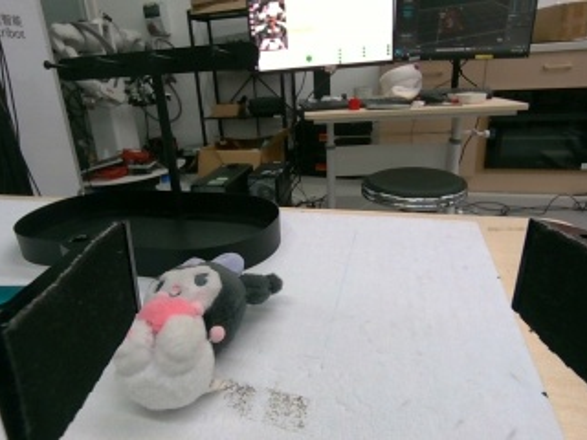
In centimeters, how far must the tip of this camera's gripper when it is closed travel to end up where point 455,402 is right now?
15.5

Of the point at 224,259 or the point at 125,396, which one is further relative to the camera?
the point at 224,259

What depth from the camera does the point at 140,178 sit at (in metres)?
2.807

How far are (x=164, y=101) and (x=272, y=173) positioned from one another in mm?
1466

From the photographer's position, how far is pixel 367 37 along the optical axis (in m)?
1.680

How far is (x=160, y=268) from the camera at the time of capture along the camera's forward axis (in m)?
0.346

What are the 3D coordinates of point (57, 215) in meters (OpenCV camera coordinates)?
(-0.288, -0.006, 0.477)

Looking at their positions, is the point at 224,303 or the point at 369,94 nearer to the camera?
the point at 224,303

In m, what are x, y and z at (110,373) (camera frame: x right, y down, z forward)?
(-0.112, 0.094, 0.240)

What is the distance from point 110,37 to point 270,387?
3021 millimetres

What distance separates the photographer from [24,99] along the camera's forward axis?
6.674ft

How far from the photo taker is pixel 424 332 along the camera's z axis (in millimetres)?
267

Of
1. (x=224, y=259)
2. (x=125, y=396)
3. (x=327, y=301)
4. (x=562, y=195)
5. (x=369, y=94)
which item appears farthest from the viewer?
(x=562, y=195)

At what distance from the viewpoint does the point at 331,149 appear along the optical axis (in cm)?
189.7

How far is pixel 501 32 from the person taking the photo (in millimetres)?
1609

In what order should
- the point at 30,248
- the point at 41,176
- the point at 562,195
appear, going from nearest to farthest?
the point at 30,248, the point at 41,176, the point at 562,195

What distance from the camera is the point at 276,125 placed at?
10.654 feet

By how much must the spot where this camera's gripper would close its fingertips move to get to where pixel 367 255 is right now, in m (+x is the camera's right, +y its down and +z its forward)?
(0.063, 0.027, 0.263)

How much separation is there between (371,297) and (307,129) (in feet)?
8.909

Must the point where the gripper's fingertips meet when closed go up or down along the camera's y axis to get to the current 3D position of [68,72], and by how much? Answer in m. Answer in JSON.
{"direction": "up", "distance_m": 0.173}

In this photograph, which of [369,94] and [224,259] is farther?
[369,94]

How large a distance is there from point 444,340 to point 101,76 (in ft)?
1.388

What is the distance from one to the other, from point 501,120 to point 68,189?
8.598 ft

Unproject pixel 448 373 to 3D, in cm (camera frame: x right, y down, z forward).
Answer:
(8.9, 8.8, 23.2)

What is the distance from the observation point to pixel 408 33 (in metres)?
1.724

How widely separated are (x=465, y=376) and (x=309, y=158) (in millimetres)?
2830

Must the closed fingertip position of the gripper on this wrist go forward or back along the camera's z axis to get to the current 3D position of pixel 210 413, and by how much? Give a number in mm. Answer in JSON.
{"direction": "forward", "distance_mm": 99}
